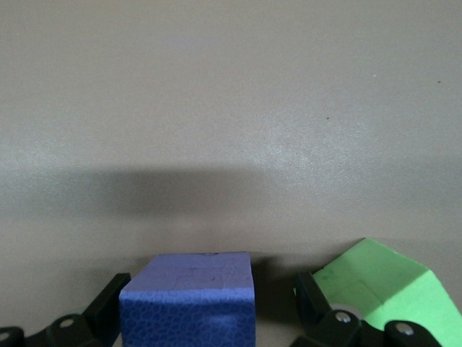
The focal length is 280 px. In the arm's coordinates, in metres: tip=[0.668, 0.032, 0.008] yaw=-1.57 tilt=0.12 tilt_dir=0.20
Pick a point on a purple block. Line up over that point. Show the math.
Purple block: at (186, 300)
Spot straight below the gripper: (214, 276)
Gap right in the picture ≈ -0.008 m
Gap up in the picture ≈ 0.008 m (measured parallel to the ground, though from here the point appears below the landing spot)
Picture right, in the arm's axes = (cos(yaw), sin(yaw)) = (cos(-1.57), sin(-1.57)) = (0.001, -1.000)
Picture up, in the arm's axes = (-sin(yaw), cos(yaw)) = (1.000, 0.001)
Move = gap right × picture right + gap up × picture up = -0.008 × (0.001, -1.000) + 0.008 × (1.000, 0.001) = (0.008, 0.008) m
Goal = tip + move = (0.668, 0.032) + (0.008, 0.008) = (0.676, 0.040) m
Length of the move = √(0.008² + 0.008²) = 0.011 m
Lined up before the move (within 0.02 m)? 0.011 < 0.02, so yes
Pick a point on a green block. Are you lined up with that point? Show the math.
Green block: at (371, 278)
Spot straight below the gripper: (214, 276)
Gap right in the picture ≈ 0.079 m
Gap up in the picture ≈ 0.007 m
Picture right, in the arm's axes = (cos(yaw), sin(yaw)) = (cos(-1.57), sin(-1.57)) = (0.001, -1.000)
Picture up, in the arm's axes = (-sin(yaw), cos(yaw)) = (1.000, 0.001)
Move = gap right × picture right + gap up × picture up = 0.079 × (0.001, -1.000) + 0.007 × (1.000, 0.001) = (0.007, -0.079) m
Goal = tip + move = (0.668, 0.032) + (0.007, -0.079) = (0.675, -0.047) m
Length of the move = √(0.007² + (-0.079)²) = 0.079 m
Lined up (within 0.02 m)? 0.079 ≥ 0.02, so no
